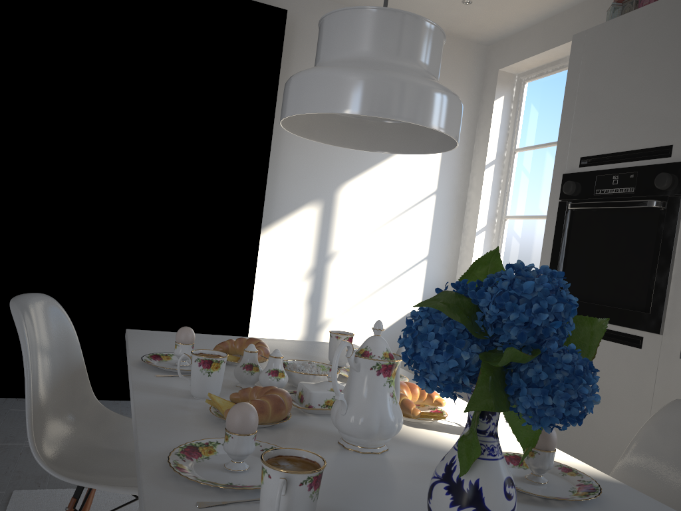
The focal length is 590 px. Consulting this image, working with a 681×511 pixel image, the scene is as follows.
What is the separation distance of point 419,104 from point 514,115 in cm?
331

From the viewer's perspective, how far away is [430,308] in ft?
2.35

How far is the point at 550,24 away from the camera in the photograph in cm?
359

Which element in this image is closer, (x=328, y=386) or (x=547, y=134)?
(x=328, y=386)

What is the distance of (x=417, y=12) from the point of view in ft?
12.4

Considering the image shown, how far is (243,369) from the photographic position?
135cm

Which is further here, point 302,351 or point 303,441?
point 302,351

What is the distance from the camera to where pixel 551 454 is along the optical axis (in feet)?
3.17

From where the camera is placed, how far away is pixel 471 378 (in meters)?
0.71

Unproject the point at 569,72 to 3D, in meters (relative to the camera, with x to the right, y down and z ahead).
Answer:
(1.03, -0.92, 2.65)

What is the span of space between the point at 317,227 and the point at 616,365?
6.99 feet

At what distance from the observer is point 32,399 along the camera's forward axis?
1.30 metres

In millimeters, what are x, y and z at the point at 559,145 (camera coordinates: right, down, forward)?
(989, -601, 2659)

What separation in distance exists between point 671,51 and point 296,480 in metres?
2.22

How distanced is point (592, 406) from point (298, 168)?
10.9 feet

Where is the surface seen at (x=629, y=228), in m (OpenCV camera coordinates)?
(1.10, -0.19, 2.25)

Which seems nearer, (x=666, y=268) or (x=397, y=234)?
(x=666, y=268)

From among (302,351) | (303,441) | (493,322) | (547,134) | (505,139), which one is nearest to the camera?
(493,322)

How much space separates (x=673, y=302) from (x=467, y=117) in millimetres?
2488

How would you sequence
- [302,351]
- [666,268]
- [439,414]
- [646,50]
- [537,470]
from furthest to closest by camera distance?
[646,50]
[666,268]
[302,351]
[439,414]
[537,470]

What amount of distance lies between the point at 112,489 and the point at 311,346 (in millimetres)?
884

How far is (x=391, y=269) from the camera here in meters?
4.09

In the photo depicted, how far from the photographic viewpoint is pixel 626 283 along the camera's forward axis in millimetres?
2241
